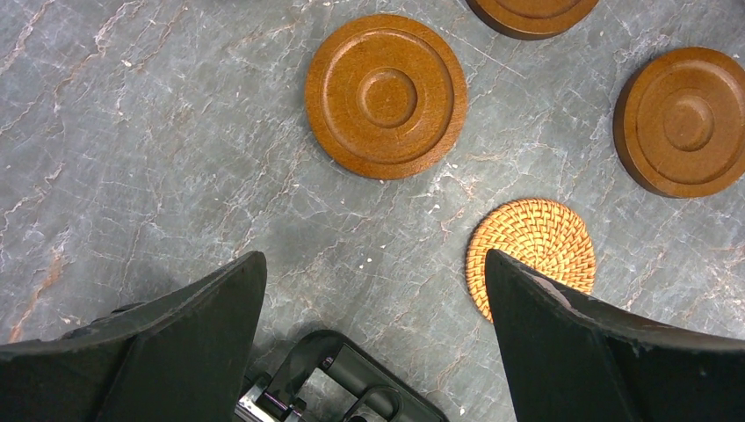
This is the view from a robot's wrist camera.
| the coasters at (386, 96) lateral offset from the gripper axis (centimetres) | right: 1 |
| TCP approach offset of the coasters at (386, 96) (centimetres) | 14 |
